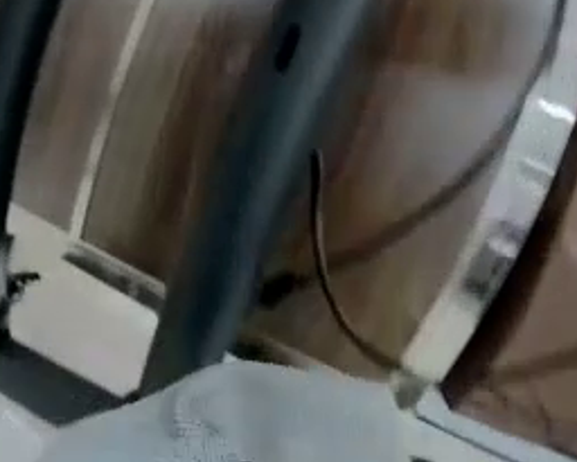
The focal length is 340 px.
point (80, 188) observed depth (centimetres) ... 36
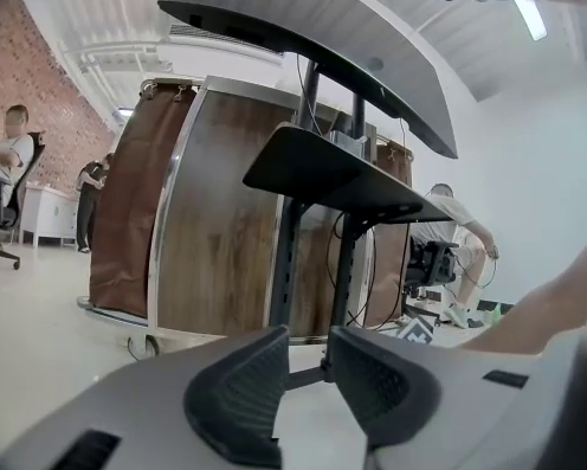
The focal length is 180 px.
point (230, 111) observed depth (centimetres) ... 59
